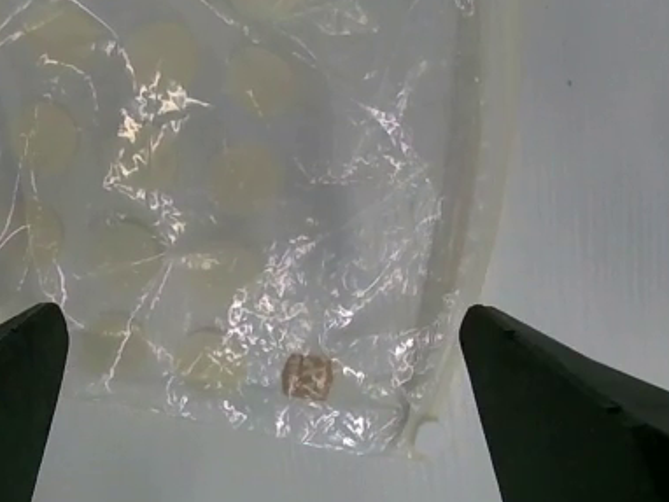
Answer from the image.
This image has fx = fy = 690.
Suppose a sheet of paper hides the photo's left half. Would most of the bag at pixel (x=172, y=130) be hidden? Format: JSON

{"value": "yes"}

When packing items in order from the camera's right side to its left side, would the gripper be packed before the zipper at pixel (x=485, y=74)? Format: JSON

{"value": "no"}

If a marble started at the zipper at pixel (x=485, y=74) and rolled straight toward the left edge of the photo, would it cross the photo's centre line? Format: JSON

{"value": "yes"}

